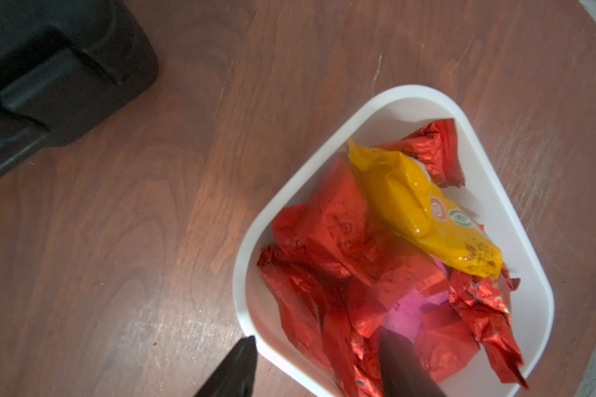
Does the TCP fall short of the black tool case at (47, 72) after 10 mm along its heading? Yes.
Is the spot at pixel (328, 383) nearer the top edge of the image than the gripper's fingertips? No.
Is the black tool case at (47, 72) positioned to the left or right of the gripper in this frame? Left, that's it.
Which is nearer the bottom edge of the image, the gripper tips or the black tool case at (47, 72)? The gripper tips are closer to the bottom edge than the black tool case at (47, 72).
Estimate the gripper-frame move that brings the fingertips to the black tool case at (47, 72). It's 100 mm to the left, 93 mm up and 36 mm forward in the gripper's frame.
